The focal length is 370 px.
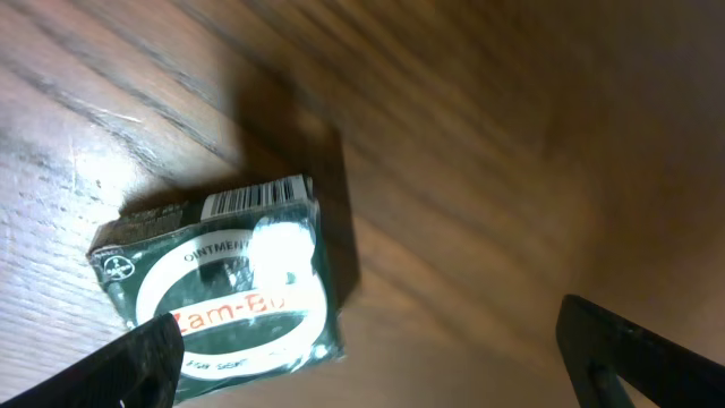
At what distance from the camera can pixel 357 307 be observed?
0.15 metres

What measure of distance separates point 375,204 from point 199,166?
61 millimetres

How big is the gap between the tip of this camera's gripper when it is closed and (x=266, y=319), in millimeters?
35

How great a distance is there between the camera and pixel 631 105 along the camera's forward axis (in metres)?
0.14

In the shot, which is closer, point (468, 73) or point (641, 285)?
point (468, 73)

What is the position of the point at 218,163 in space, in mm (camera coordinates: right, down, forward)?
(-45, -12, 117)

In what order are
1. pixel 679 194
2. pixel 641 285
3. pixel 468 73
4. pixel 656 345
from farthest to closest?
1. pixel 641 285
2. pixel 679 194
3. pixel 468 73
4. pixel 656 345

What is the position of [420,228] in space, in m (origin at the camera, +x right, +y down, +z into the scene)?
(0.024, 0.010, 0.144)

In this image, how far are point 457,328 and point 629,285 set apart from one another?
95 millimetres

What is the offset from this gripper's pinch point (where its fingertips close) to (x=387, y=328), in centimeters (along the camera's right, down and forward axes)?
(1.3, 2.1, 6.8)

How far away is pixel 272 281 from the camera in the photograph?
0.11 m

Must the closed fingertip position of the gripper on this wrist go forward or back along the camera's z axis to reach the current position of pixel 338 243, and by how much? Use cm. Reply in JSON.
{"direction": "forward", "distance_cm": 4.4}

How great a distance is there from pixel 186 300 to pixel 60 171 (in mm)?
54

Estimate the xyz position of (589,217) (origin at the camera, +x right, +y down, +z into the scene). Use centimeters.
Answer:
(10.1, 0.6, 16.1)

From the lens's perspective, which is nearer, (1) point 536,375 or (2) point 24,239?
(2) point 24,239

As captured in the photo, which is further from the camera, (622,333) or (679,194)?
(679,194)

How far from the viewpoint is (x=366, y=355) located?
167mm

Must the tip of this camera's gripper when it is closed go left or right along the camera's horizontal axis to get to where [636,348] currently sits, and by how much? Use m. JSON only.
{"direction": "right", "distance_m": 0.053}

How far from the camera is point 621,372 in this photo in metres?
0.07

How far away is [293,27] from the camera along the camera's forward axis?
10.6cm

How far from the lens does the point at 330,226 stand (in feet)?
0.44

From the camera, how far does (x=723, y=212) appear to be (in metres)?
0.18

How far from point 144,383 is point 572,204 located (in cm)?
16.2

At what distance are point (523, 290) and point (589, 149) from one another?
2.73 inches

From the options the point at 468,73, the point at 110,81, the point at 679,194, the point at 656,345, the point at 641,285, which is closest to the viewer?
the point at 656,345

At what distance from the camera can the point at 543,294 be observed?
175 millimetres

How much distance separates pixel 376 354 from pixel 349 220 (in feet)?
0.23
